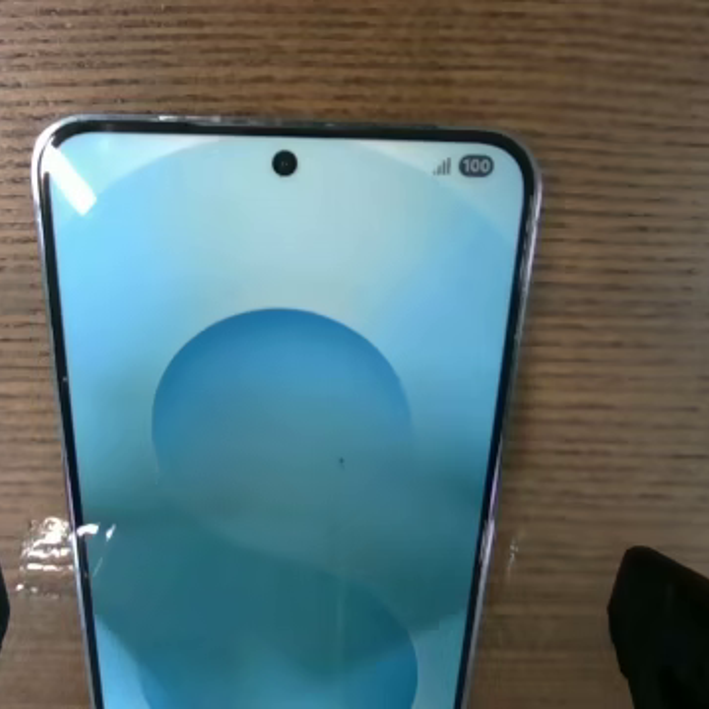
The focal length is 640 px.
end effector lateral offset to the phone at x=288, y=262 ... 0.003 m to the left
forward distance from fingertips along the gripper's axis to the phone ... 0.024 m
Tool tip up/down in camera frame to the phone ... Up
